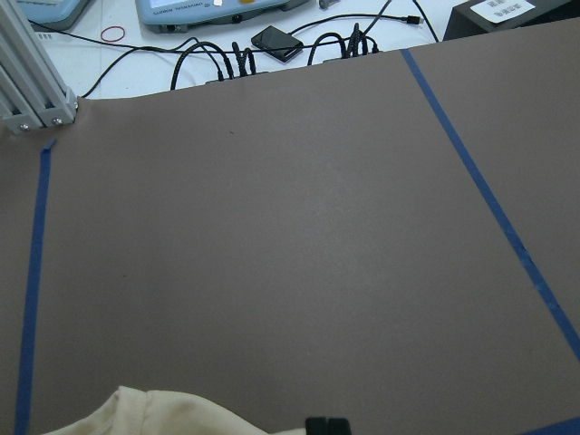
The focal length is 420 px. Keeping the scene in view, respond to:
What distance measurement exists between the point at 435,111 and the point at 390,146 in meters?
0.070

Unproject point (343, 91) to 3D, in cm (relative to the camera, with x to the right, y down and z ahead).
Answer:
(5.6, -13.6, 45.6)

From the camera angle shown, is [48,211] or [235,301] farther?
[48,211]

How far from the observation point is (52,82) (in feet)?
1.296

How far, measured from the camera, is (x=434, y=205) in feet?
1.226

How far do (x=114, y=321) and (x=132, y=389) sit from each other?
0.186 ft

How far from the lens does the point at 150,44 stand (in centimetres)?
67.9

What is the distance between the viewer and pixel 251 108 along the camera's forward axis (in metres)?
0.445

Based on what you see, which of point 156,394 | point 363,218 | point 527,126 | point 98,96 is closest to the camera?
point 156,394

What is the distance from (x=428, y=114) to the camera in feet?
1.421

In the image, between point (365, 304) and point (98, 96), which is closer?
point (365, 304)

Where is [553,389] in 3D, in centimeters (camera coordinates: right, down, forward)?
(18.2, 12.0, 28.9)

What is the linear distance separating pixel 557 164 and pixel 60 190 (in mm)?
468

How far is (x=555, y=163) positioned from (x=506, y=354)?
0.654ft

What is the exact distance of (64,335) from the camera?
1.045 ft

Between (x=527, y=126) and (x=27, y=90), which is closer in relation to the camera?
(x=27, y=90)

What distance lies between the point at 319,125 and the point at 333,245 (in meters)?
0.140

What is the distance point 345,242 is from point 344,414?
0.438ft

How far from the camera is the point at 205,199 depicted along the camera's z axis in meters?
0.383

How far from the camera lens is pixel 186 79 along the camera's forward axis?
0.631 meters

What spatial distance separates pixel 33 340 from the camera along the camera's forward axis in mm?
318

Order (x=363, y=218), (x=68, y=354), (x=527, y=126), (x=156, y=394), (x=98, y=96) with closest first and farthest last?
(x=156, y=394) → (x=68, y=354) → (x=363, y=218) → (x=527, y=126) → (x=98, y=96)

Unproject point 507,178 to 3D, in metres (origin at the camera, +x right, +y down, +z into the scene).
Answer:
(0.200, -0.035, 0.387)
